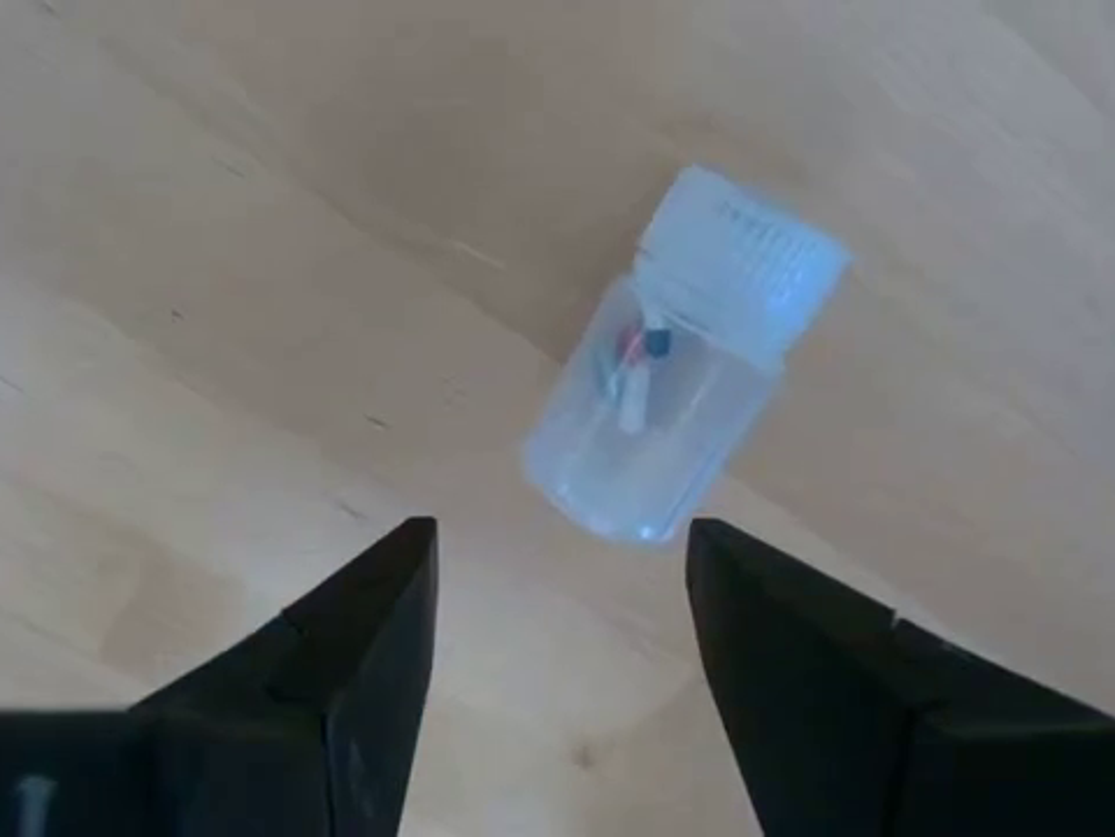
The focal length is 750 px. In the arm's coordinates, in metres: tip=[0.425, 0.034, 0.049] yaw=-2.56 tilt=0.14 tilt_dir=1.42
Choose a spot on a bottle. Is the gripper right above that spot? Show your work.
Bottle: pixel (674, 370)
Spot straight below the gripper: (582, 390)
Offset right in the picture ≈ 0.018 m
Offset up in the picture ≈ 0.006 m
Picture right, in the arm's axes = (cos(yaw), sin(yaw)) = (cos(-2.56), sin(-2.56)) = (-0.836, -0.549)
Picture up, in the arm's axes = (-sin(yaw), cos(yaw)) = (0.549, -0.836)
Move = offset right × picture right + offset up × picture up = 0.018 × (-0.836, -0.549) + 0.006 × (0.549, -0.836) = (-0.012, -0.015) m
Goal = tip + move = (0.425, 0.034) + (-0.012, -0.015) = (0.413, 0.019) m
Distance to move = √((-0.012)² + (-0.015)²) = 0.019 m
Lined up (within 0.02 m)? 0.019 < 0.02, so yes
